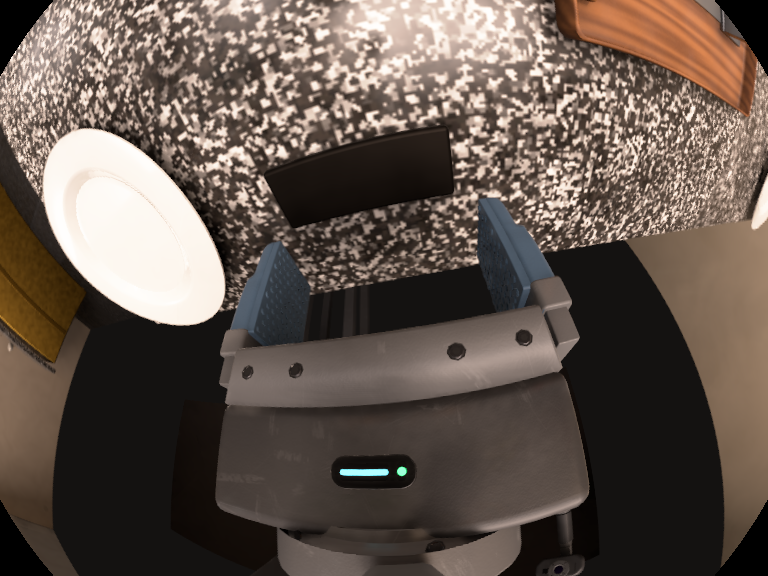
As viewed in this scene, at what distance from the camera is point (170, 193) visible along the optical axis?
135 mm

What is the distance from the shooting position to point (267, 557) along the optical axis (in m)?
2.533

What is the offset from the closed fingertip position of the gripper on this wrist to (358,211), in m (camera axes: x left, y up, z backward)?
(0.017, 0.032, -0.046)

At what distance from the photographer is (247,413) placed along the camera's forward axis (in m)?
0.061

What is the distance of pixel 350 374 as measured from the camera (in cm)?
6.4

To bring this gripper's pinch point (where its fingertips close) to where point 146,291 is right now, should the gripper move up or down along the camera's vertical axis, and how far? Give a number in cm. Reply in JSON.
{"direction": "down", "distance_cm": 2.5}

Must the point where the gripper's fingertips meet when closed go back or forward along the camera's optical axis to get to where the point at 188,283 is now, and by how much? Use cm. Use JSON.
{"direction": "forward", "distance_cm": 8.6}

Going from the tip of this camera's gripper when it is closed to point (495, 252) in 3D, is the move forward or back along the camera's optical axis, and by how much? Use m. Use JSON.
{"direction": "back", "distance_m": 0.032}

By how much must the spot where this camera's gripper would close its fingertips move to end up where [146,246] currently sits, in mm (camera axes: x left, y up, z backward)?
(230, 20, -51)

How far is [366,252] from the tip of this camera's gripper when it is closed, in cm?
8.8

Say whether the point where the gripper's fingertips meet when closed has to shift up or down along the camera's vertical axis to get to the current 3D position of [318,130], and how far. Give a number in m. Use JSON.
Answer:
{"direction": "up", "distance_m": 0.074}

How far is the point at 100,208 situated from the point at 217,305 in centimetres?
16.6

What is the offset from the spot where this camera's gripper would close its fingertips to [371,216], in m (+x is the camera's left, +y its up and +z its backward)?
(0.009, 0.032, -0.059)

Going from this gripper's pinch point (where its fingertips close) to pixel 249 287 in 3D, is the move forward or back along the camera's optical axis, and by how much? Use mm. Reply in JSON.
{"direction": "back", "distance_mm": 25}

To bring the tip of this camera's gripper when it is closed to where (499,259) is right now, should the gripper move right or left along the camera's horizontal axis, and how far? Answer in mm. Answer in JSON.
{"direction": "right", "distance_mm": 45}

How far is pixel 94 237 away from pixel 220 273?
18.2 cm

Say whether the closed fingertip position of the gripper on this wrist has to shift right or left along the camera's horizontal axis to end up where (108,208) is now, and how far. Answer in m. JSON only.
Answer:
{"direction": "left", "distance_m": 0.253}

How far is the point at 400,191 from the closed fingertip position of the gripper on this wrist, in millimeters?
56

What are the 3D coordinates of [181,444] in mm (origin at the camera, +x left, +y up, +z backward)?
(4778, -3692, -4150)

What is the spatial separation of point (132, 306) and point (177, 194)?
0.753ft
